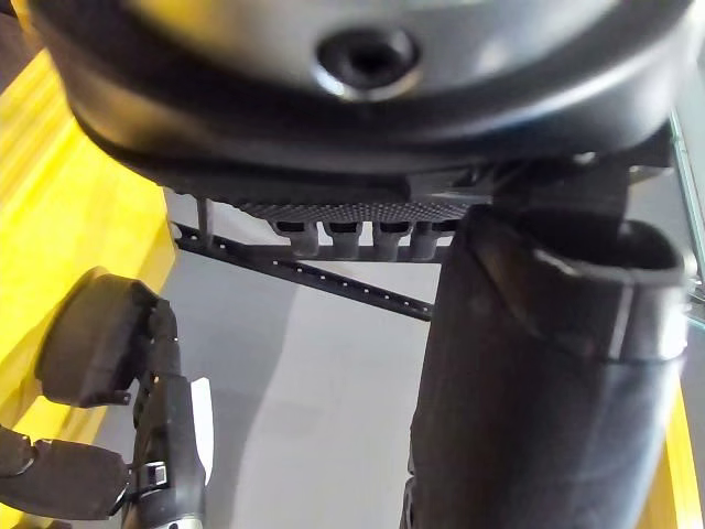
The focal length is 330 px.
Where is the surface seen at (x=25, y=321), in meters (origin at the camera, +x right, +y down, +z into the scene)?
(-0.253, 0.027, 0.241)

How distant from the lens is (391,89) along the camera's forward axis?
1.69 inches

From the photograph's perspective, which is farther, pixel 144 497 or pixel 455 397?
pixel 144 497

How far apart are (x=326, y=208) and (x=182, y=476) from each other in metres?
0.279

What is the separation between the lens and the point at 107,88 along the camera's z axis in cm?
4.5

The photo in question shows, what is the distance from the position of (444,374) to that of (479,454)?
0.053 ft

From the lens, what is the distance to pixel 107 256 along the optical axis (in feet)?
1.146

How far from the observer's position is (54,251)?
0.253 metres

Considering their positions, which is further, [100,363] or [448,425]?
[100,363]

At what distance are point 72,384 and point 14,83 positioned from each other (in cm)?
21.8

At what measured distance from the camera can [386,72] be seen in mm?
42

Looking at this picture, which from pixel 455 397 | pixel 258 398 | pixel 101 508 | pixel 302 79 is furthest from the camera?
pixel 258 398

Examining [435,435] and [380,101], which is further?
[435,435]

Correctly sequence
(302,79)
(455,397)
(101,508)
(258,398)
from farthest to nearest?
(258,398), (101,508), (455,397), (302,79)

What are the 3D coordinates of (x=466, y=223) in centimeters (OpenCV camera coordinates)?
(2.0, -1.2, 6.7)

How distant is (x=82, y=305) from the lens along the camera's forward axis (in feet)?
0.949

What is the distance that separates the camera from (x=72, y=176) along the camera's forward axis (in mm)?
245

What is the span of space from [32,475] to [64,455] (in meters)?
0.022

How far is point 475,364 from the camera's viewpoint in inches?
2.56

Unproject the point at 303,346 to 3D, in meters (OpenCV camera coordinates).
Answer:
(-0.139, 0.132, 0.695)

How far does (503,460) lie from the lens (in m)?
0.060

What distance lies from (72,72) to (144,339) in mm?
327

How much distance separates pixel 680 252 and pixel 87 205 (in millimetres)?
372
